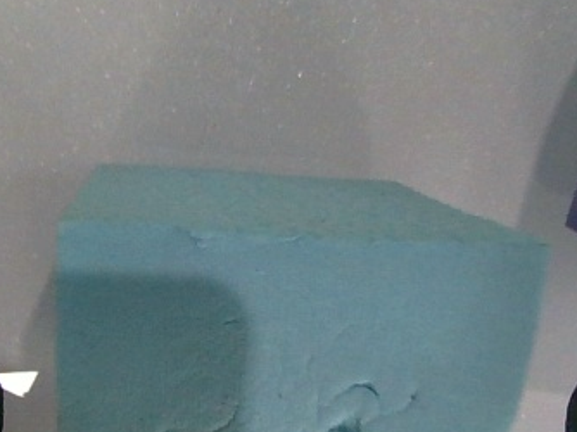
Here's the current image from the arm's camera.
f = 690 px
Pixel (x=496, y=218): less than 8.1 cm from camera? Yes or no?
no
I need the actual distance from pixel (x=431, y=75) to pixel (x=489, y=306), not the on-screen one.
approx. 6.7 cm
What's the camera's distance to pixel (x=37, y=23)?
approx. 12.2 cm
